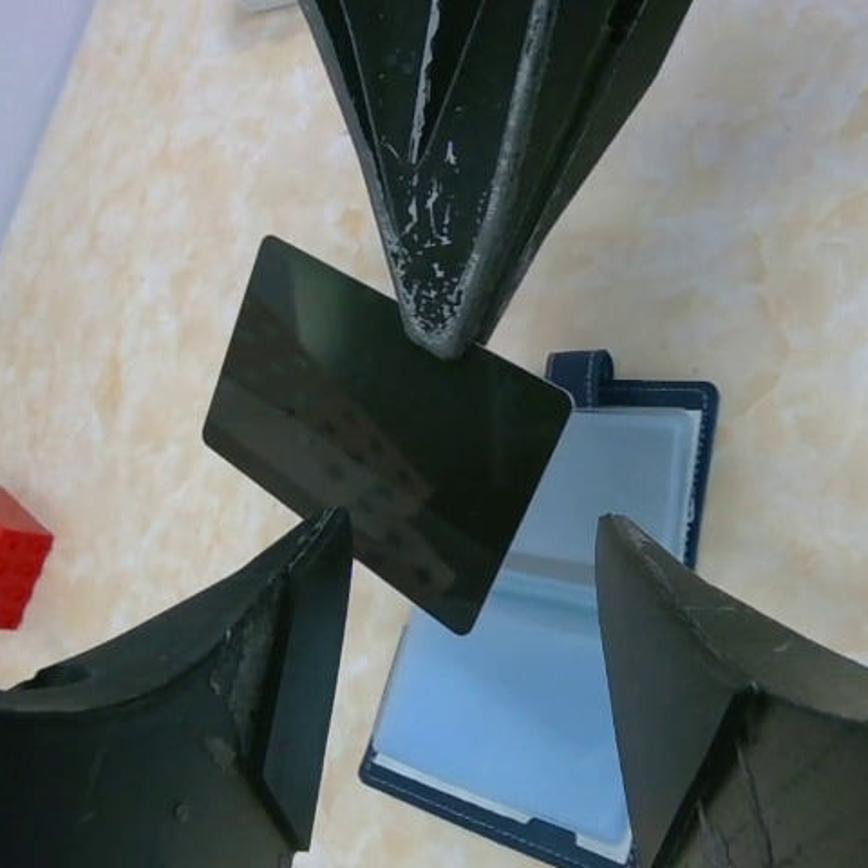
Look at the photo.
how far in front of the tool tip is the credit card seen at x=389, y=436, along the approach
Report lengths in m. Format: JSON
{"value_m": 0.020}
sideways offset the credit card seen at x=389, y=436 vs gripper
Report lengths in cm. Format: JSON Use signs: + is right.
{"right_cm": -1.6}
